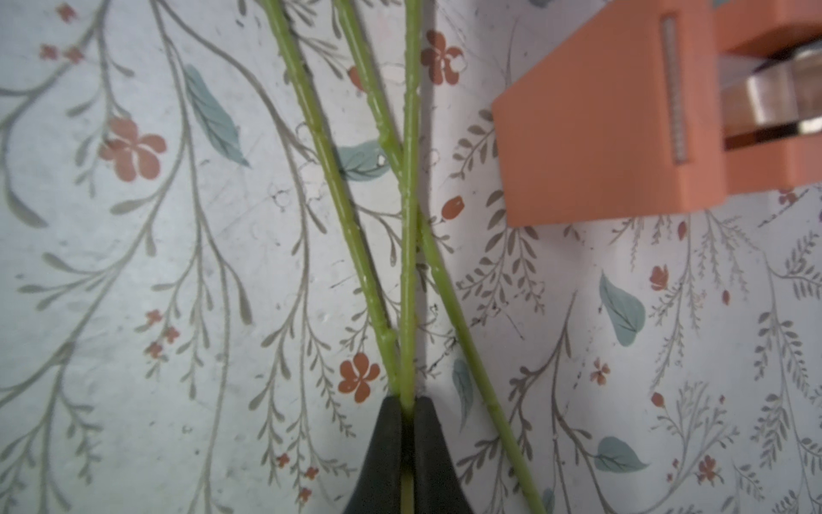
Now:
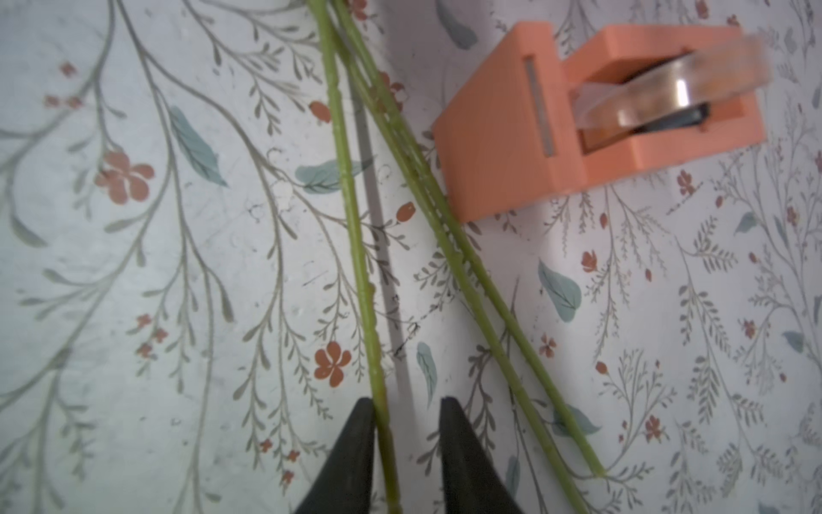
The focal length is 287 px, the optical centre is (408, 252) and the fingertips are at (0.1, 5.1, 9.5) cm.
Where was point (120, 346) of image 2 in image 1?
[128, 344]
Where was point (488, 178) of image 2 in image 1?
[569, 179]
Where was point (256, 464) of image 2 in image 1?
[271, 479]
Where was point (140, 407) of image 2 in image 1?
[149, 410]
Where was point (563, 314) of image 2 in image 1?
[622, 337]
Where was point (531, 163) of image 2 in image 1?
[650, 168]
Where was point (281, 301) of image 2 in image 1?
[306, 304]
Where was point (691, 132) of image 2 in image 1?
out of view
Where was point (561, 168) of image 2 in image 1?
[694, 180]
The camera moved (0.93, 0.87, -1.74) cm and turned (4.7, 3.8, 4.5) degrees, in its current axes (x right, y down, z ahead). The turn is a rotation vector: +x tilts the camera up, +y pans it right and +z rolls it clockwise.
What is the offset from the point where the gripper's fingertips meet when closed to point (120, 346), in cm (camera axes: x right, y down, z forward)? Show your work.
In image 1: (128, 344)
Lens distortion: small
Without the rotation = (128, 344) rotated by (-4.7, -3.8, -4.5) degrees = (87, 404)
Disparity in y = 404 − 346 = 58 px
Pixels from centre = 404 − 252 = 152 px
Depth = (focal length × move down − pixels from centre × move ahead) / disparity = (287 × 0.87 − 152 × (-1.74)) / 58 = (249.69 − (-264.48)) / 58 = 514.17 / 58 = 8.9 cm
Right of the camera ≈ -8.9 cm
Down from the camera ≈ 2.7 cm
Offset = (right, down, depth) − fingertips = (-8.9, 2.7, 8.9) − (0.1, 5.1, 9.5) = (-9.0, -2.4, -0.6) cm
Between the fingers? no
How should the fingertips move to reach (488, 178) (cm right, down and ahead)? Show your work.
In image 1: (569, 179)
Lens distortion: small
Without the rotation = (569, 179) rotated by (-4.7, -3.8, -4.5) degrees = (537, 195)
Disparity in x = 537 − 488 = 49 px
Pixels from centre = 537 − 408 = 129 px
Depth = (focal length × move right − pixels from centre × move ahead) / disparity = (287 × 0.93 − 129 × (-1.74)) / 49 = (266.91 − (-224.46)) / 49 = 491.37 / 49 = 10.0 cm
Right of the camera ≈ 2.8 cm
Down from the camera ≈ -2.4 cm
Offset = (right, down, depth) − fingertips = (2.8, -2.4, 10.0) − (0.1, 5.1, 9.5) = (2.7, -7.5, 0.5) cm
Between the fingers? no
